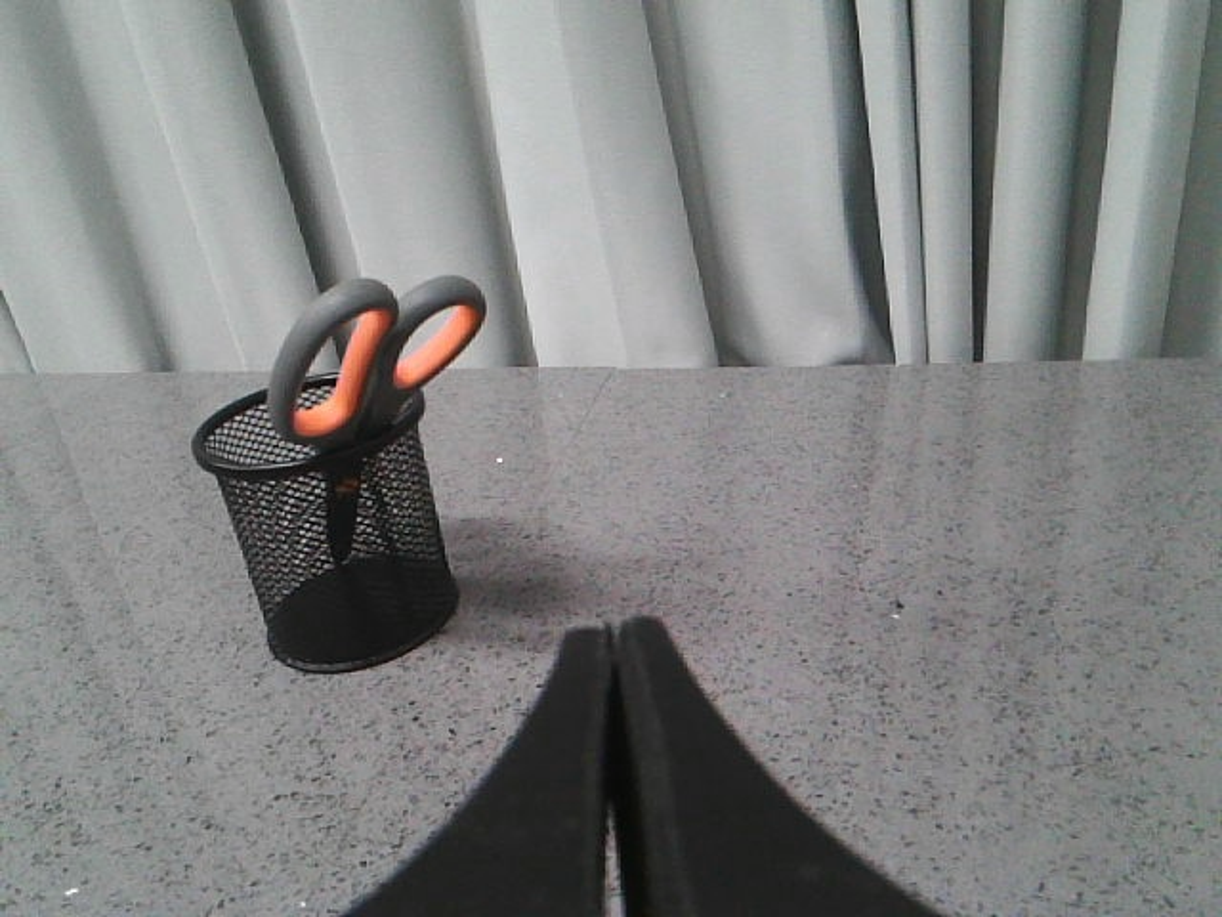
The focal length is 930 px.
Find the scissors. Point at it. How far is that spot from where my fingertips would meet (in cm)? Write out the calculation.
Where the fingertips would meet: pixel (623, 692), depth ~ 11.7 cm
Scissors: pixel (379, 381), depth ~ 32.4 cm
Ahead = object depth - fingertip depth = 32.4 - 11.7 = 20.7 cm
Right of the fingertips ~ -8.3 cm
Down from the fingertips ~ -5.2 cm
Total distance = sqrt(ahead**2 + right**2 + down**2) = sqrt(20.7**2 + (-8.3)**2 + (-5.2)**2) = 22.9 cm
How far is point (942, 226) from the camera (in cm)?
58.3
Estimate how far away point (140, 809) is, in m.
0.324
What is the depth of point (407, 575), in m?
0.378
